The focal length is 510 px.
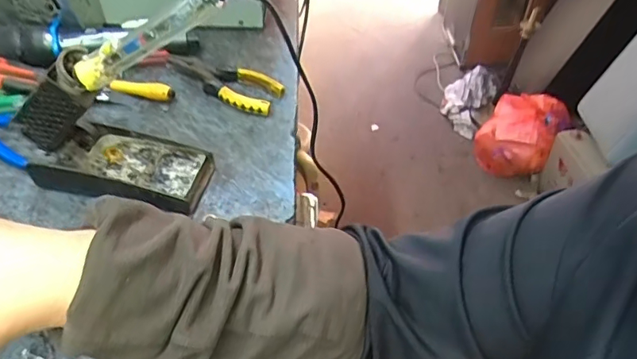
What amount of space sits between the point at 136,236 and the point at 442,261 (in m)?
0.196

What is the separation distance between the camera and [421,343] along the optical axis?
339 mm

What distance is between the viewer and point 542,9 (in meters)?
2.000

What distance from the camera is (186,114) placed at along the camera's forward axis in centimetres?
58.2

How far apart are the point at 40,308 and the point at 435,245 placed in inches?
9.75

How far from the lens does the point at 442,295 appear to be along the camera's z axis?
33.0 centimetres

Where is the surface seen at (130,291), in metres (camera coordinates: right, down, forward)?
(-0.108, 0.064, 0.295)

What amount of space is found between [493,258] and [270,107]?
1.122 ft

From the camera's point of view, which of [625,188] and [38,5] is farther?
[38,5]

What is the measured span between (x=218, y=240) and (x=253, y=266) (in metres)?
0.029

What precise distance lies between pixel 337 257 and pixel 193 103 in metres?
0.311

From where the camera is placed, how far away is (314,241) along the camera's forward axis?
15.01 inches

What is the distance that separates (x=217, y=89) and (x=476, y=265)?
1.287ft

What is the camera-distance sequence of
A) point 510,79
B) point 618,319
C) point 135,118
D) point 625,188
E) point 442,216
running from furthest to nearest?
point 510,79
point 442,216
point 135,118
point 625,188
point 618,319

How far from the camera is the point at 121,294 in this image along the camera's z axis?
0.292 m

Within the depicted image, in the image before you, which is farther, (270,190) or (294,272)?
(270,190)

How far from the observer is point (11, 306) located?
0.905ft

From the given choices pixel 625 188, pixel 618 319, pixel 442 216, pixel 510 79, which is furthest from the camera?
pixel 510 79

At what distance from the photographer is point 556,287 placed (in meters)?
0.274

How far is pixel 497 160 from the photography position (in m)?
1.662

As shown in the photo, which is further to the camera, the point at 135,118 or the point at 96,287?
the point at 135,118

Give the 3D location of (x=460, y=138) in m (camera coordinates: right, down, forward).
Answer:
(0.523, -0.151, 1.884)

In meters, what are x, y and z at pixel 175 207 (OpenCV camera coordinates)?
(-0.132, 0.026, 0.471)
